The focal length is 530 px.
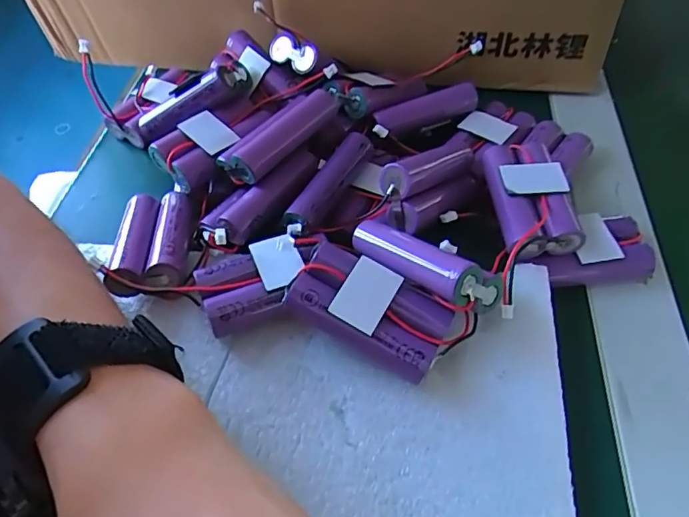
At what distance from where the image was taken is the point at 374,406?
0.725 feet

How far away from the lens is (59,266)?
0.225 m

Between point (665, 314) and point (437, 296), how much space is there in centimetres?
12.0

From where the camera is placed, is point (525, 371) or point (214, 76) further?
point (214, 76)

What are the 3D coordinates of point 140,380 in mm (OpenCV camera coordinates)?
(-66, 40, 173)

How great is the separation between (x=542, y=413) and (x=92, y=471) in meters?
0.164

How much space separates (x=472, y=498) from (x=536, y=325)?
7.9cm

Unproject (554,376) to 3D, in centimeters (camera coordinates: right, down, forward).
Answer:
(8.8, 4.9, 22.2)

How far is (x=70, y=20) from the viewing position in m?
0.377

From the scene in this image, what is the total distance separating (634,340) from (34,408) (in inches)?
9.69

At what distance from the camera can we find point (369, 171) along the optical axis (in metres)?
0.296

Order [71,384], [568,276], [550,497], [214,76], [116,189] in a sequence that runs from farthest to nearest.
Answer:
[116,189] > [214,76] > [568,276] > [550,497] > [71,384]

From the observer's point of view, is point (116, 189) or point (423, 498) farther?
point (116, 189)

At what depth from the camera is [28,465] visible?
16.8 cm

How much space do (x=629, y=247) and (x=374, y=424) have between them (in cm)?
15.1

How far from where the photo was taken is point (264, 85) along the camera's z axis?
31.8cm

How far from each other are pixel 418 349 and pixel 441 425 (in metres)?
0.033

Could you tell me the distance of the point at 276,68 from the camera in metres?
0.319

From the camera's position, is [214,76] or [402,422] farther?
[214,76]

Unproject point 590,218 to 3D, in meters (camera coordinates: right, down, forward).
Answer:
(0.124, -0.020, 0.267)

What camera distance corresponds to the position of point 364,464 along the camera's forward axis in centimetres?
20.6

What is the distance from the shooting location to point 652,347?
24.4cm

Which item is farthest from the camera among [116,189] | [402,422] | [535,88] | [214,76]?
[535,88]
